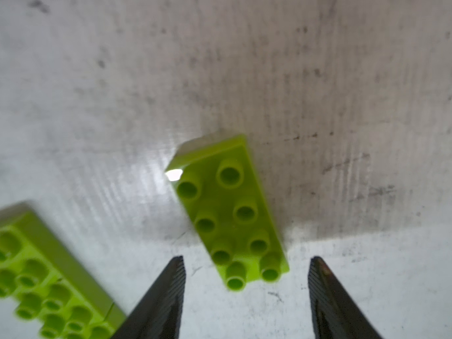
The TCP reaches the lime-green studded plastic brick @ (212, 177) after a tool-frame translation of 1cm left, 4cm up and 1cm forward.
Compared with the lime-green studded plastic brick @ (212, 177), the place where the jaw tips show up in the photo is lower.
